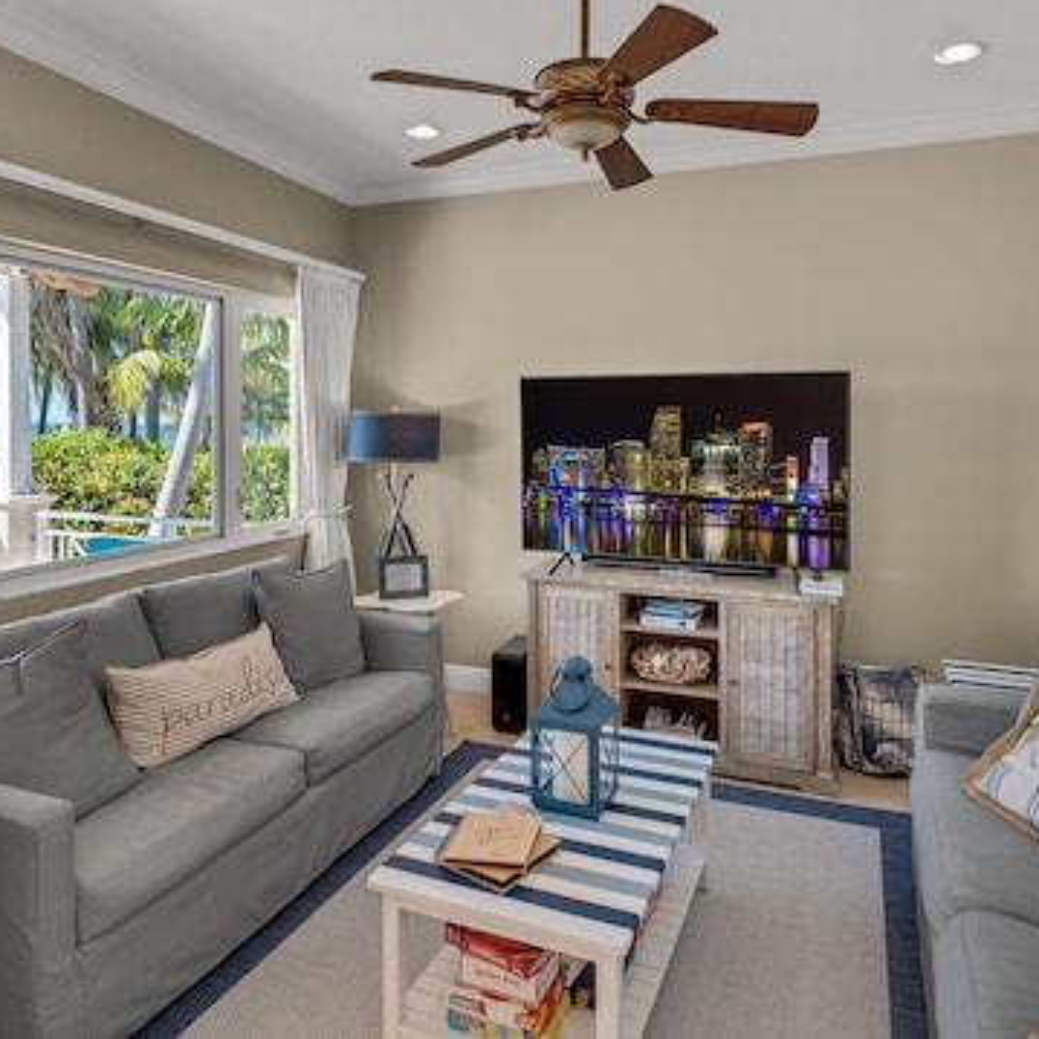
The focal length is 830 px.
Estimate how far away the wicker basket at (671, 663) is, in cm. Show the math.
Edges: (629, 661), (714, 666)
Physical span ≈ 37.9 cm
Span in the image = √((714 − 629)² + (666 − 661)²) = 85 px
Distance from the camera = focal length × physical span / span in the image = 830 × 37.9 / 85 = 370.1 cm
